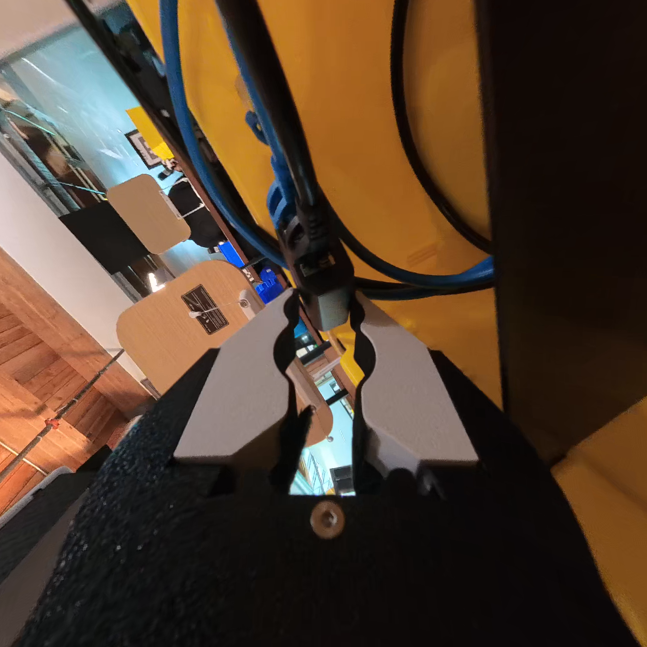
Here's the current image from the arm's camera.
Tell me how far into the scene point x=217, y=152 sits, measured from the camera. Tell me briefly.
From the lens, point x=217, y=152 is about 5.8 inches away.

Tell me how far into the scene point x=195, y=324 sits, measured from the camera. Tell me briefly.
From the lens, point x=195, y=324 is about 16.9 inches away.

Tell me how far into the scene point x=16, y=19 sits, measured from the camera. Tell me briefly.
From the lens, point x=16, y=19 is about 101.0 inches away.

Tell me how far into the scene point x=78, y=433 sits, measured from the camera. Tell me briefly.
From the lens, point x=78, y=433 is about 104.0 inches away.

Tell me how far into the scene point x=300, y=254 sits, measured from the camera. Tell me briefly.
From the lens, point x=300, y=254 is about 4.2 inches away.

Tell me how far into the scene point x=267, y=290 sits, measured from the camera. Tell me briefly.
From the lens, point x=267, y=290 is about 69.5 inches away.

